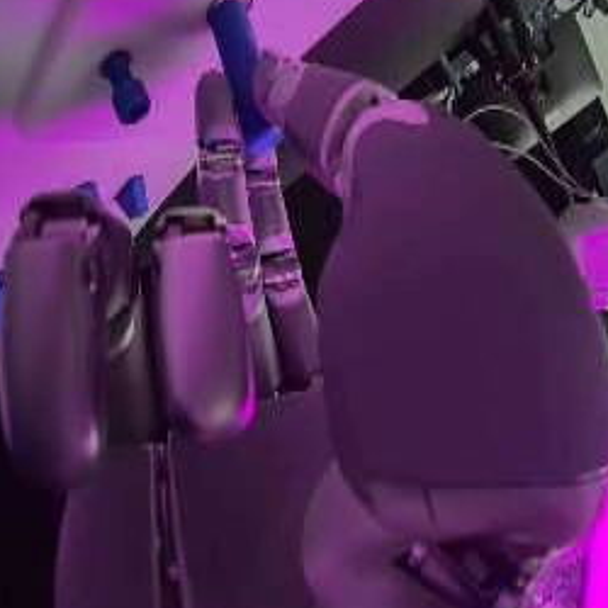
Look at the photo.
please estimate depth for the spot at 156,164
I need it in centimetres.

Roughly 19.7 cm

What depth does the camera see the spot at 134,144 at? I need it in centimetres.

Roughly 15.8 cm

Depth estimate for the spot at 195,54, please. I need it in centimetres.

Roughly 12.5 cm

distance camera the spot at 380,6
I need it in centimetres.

Roughly 19.6 cm

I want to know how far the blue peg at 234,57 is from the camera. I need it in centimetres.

Roughly 10.7 cm

